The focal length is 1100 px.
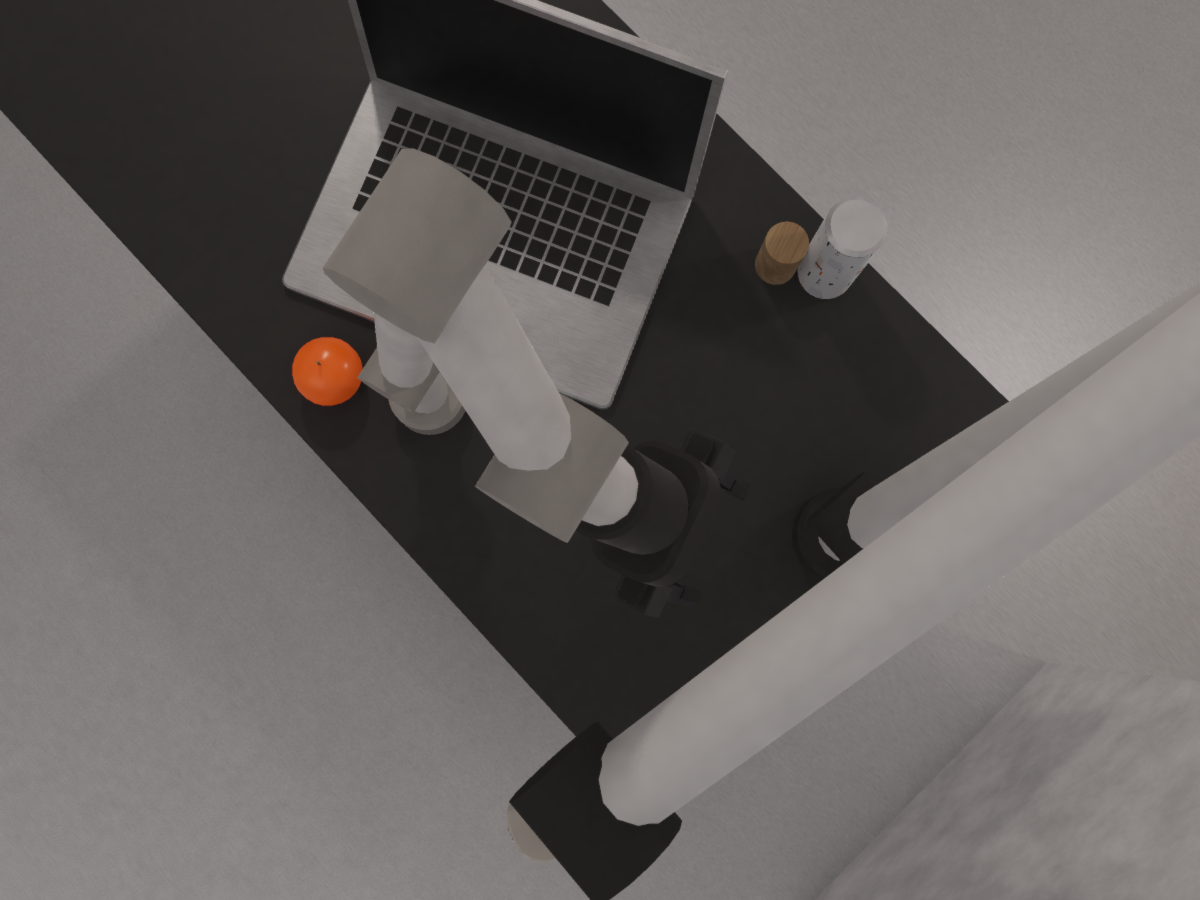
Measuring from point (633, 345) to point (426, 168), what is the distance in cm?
61.4

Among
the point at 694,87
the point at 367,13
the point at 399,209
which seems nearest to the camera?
the point at 399,209

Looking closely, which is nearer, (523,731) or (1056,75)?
(523,731)

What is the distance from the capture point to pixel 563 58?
909 mm

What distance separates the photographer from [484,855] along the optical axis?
156.6 centimetres

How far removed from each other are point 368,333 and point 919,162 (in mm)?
1046

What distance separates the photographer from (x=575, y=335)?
1.030 metres

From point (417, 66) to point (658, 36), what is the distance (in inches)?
33.08

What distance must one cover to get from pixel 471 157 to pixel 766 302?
31.6 centimetres

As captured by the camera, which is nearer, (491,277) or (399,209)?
(399,209)

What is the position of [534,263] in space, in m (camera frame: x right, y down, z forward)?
(-0.062, -0.177, 1.039)

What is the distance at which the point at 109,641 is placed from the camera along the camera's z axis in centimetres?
160.7

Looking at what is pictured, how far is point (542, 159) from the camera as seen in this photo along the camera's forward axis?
1.055 m

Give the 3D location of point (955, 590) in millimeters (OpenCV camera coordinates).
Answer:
(165, 65, 509)

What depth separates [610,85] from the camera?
3.018 ft

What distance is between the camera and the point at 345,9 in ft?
3.573

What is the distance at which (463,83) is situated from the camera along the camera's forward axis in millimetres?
1007

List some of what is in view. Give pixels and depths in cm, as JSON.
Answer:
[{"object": "laptop", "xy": [544, 151], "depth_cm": 105.6}, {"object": "cylinder", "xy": [781, 253], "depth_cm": 98.8}]
